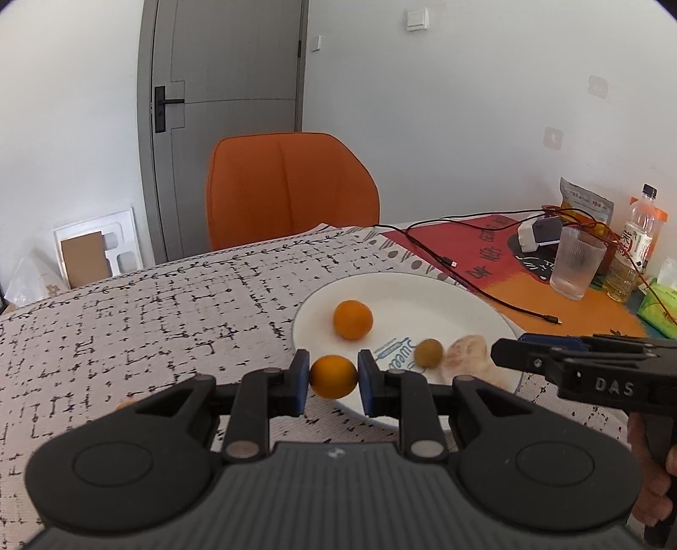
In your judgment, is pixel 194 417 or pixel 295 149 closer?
pixel 194 417

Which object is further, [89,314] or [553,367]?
[89,314]

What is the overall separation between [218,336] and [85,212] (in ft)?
4.835

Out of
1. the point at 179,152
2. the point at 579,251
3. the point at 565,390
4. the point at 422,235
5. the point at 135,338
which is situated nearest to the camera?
the point at 565,390

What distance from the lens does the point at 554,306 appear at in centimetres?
39.1

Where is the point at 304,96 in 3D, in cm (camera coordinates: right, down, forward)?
(-17.7, -103.5, 152.7)

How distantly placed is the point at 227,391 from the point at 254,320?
0.233 m

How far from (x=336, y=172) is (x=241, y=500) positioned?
0.843 metres

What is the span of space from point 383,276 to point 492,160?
2.274ft

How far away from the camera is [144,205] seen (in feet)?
4.408

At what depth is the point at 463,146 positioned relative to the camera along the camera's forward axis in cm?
85.6

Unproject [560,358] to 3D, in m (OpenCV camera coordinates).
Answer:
(0.116, 0.039, 0.129)

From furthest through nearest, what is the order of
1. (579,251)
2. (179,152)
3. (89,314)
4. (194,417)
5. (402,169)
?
1. (179,152)
2. (402,169)
3. (579,251)
4. (89,314)
5. (194,417)

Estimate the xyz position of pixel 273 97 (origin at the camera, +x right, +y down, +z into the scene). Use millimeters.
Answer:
(-333, -992, 1454)

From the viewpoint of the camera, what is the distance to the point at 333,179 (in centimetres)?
81.9

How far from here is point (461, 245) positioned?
558 millimetres

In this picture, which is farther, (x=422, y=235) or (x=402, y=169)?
(x=402, y=169)

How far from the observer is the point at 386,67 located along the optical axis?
3.287 ft

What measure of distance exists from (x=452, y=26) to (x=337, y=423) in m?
1.105

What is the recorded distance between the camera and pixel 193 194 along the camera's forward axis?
146.6cm

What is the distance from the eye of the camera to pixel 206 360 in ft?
0.861

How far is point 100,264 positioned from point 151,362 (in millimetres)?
1426

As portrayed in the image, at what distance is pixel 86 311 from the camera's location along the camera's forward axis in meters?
0.305
